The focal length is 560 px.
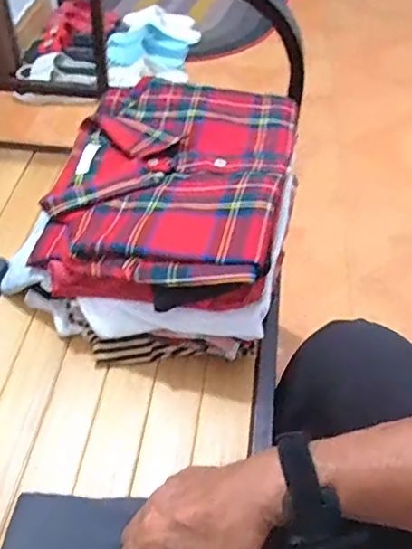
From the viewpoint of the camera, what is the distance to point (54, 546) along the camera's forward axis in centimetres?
43.0

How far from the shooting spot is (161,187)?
1.872 ft

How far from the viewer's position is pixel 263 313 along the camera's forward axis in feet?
1.705

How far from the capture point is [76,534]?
0.438 meters

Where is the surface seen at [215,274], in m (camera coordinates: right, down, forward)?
(0.007, 0.000, 0.484)

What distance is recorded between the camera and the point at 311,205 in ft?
4.194

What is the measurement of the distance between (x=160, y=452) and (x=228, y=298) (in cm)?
16.2

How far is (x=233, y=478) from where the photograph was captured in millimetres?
382

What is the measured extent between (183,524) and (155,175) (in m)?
0.345

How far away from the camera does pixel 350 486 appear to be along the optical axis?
357 millimetres

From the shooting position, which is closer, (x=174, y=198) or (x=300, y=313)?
(x=174, y=198)

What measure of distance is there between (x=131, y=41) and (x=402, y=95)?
81.0 cm

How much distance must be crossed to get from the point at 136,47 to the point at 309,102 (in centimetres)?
55.5

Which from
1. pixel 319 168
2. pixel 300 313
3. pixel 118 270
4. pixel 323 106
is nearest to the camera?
pixel 118 270

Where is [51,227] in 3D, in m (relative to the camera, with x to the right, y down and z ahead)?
(-0.164, -0.050, 0.580)

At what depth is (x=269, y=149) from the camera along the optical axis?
60.1 cm

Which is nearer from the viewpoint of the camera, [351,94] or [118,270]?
[118,270]

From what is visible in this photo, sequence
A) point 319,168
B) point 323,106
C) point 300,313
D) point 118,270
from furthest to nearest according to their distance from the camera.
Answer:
point 323,106 → point 319,168 → point 300,313 → point 118,270

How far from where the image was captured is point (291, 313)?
3.581 feet

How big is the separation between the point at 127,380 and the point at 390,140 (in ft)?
3.813

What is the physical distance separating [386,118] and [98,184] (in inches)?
45.59

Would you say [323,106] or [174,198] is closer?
[174,198]

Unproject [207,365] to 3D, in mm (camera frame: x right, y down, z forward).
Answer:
(1, 90, 551)
